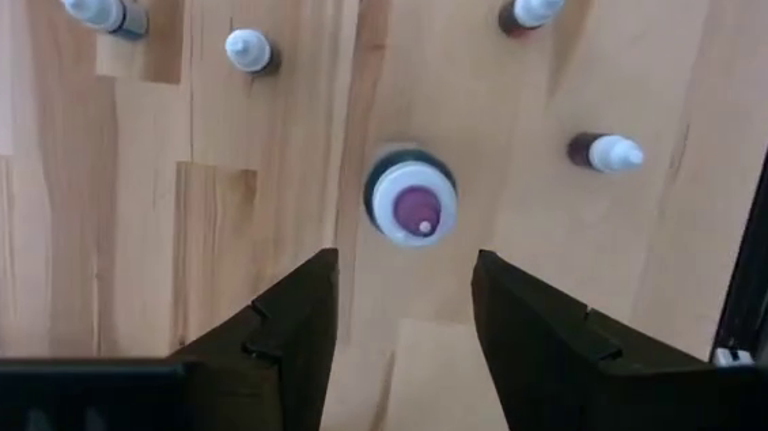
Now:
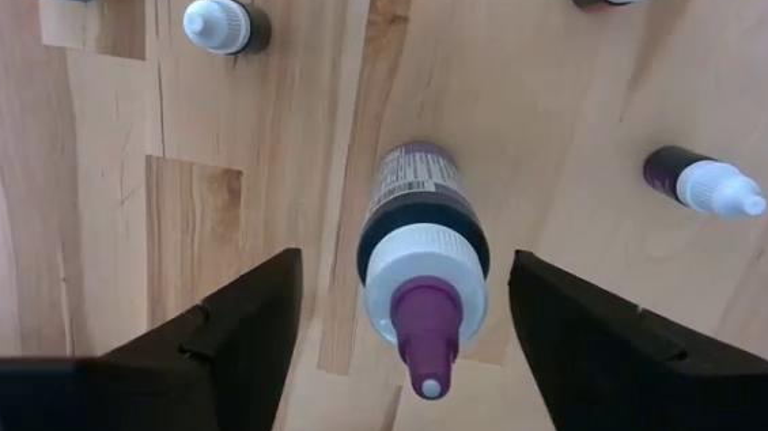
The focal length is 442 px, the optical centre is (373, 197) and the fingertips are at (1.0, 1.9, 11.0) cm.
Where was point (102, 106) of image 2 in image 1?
[142, 123]
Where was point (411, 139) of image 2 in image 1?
[392, 138]
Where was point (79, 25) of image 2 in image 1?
[127, 58]
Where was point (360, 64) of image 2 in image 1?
[350, 81]
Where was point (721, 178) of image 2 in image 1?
[614, 143]
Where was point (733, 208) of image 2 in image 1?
[624, 161]
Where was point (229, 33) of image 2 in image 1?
[258, 53]
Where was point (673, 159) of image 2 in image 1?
[586, 138]
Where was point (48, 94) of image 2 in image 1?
[97, 115]
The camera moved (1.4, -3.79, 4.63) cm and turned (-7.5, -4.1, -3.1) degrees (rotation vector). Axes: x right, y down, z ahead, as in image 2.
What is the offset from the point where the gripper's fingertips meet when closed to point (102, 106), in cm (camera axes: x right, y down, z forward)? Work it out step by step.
Match in image 1: (142, 123)
Lens distortion: small
Corrected for the turn = (142, 123) rotated by (7.5, 4.1, 3.1) degrees = (180, 54)
Shift in x = 180 - 102 = 78 px
Pixels from centre = 180 - 373 = -193 px
Depth = (focal length × move right - pixels from centre × move ahead) / shift = (442 × 1.4 - (-193) × 4.63) / 78 = (618.8 - (-893.59)) / 78 = 1512.39 / 78 = 19.4 cm
Right of the camera = (x - centre x) × depth / focal length = (102 - 373) × 19.4 / 442 = -11.9 cm
Down from the camera = (y - centre y) × depth / focal length = (106 - 197) × 19.4 / 442 = -4.0 cm
From the fingertips = (right, down, depth) - fingertips = (-11.9, -4.0, 19.4) - (1.0, 1.9, 11.0) = (-12.9, -5.9, 8.4) cm
Would the fingertips close on that exact spot? no
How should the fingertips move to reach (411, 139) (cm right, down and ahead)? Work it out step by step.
Match in image 1: (392, 138)
Lens distortion: small
Corrected for the turn = (392, 138) rotated by (7.5, 4.1, 3.1) degrees = (430, 79)
Shift in y = 79 - 139 = -60 px
Pixels from centre = 79 - 197 = -118 px
Depth = (focal length × move down - pixels from centre × move ahead) / shift = (442 × (-3.79) - (-118) × 4.63) / (-60) = (-1675.18 - (-546.34)) / (-60) = -1128.84 / (-60) = 18.8 cm
Right of the camera = (x - centre x) × depth / focal length = (411 - 373) × 18.8 / 442 = 1.6 cm
Down from the camera = (y - centre y) × depth / focal length = (139 - 197) × 18.8 / 442 = -2.5 cm
From the fingertips = (right, down, depth) - fingertips = (1.6, -2.5, 18.8) - (1.0, 1.9, 11.0) = (0.6, -4.4, 7.8) cm
Would the fingertips close on that exact spot? no
